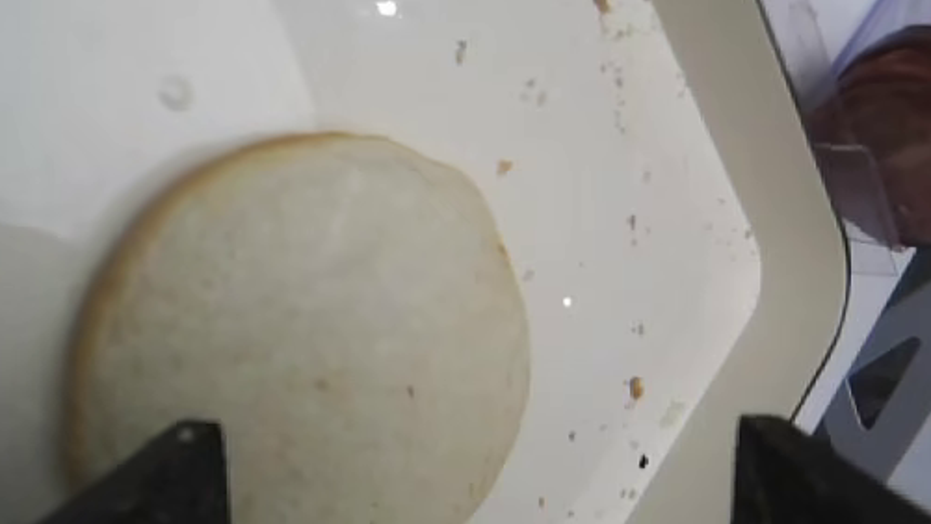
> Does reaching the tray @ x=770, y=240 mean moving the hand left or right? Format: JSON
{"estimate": "right"}
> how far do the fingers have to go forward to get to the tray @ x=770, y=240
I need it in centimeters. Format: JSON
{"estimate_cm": 16.3}
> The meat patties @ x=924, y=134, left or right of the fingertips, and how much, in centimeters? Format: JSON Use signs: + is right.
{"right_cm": 12.3}
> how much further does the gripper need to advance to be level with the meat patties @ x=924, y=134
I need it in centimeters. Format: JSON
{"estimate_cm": 14.4}
